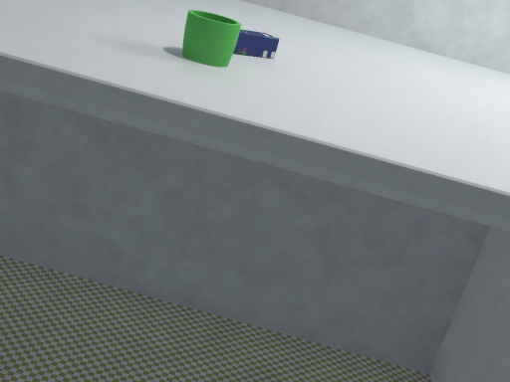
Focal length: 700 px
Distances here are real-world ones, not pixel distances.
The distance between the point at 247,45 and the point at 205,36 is 118 mm.
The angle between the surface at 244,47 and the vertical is 0°.
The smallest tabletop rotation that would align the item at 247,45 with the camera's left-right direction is 35°.
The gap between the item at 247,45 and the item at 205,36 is 47 mm.
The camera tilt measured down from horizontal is 20°.
